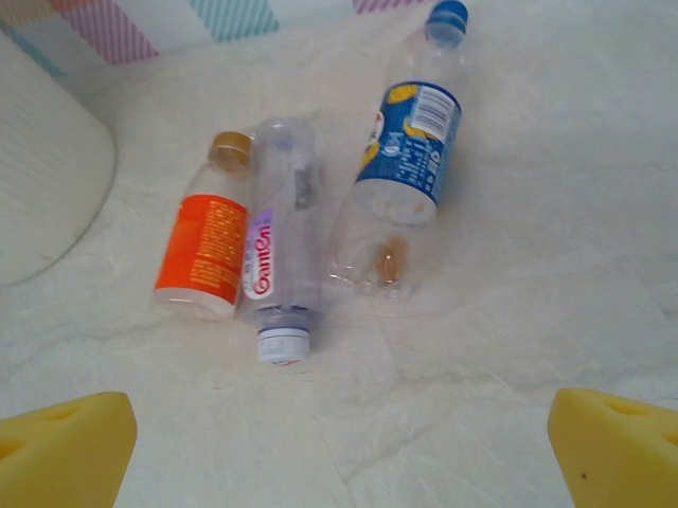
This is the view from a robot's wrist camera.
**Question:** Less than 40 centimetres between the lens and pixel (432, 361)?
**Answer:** Yep.

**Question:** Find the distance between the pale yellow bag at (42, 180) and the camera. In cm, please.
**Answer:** It's 37.7 centimetres away.

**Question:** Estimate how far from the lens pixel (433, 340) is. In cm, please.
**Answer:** I'd estimate 26.1 centimetres.

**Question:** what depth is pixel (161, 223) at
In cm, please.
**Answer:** I'd say 39.3 centimetres.

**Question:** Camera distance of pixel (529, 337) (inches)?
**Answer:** Roughly 9.5 inches from the viewpoint.

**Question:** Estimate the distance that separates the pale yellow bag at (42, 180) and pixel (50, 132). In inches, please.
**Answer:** approx 1.8 inches

